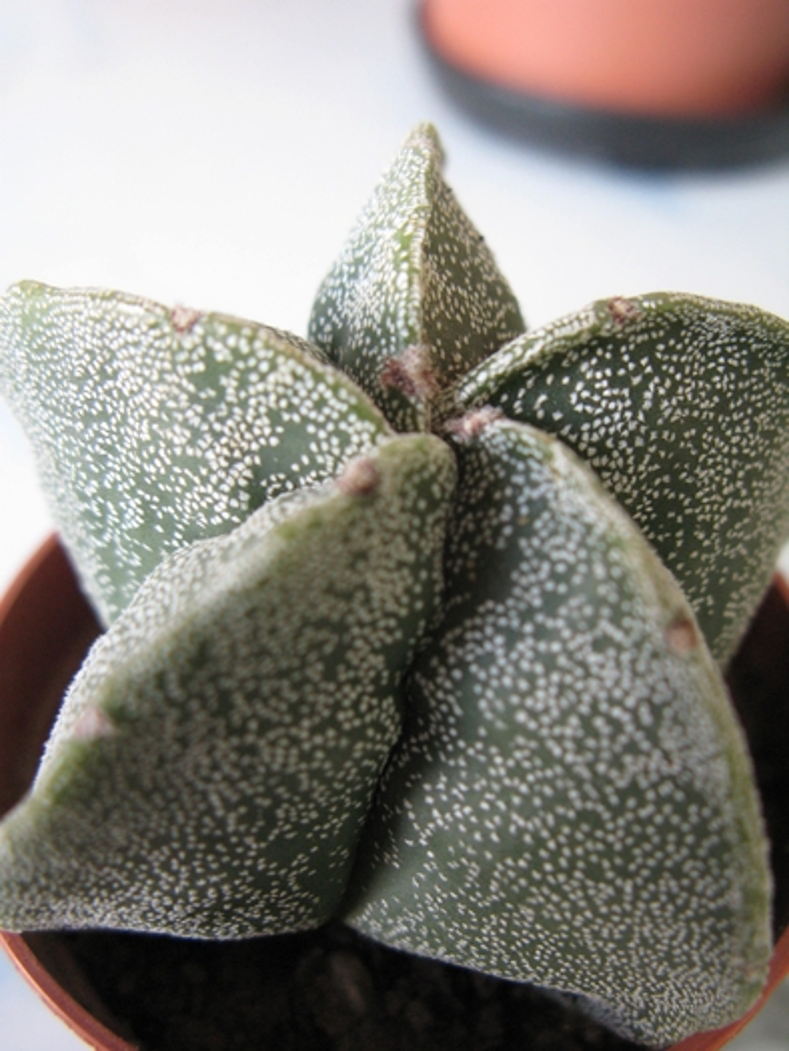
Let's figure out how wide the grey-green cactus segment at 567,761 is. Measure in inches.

0.9 in

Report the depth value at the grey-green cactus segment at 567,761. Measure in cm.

8.7 cm

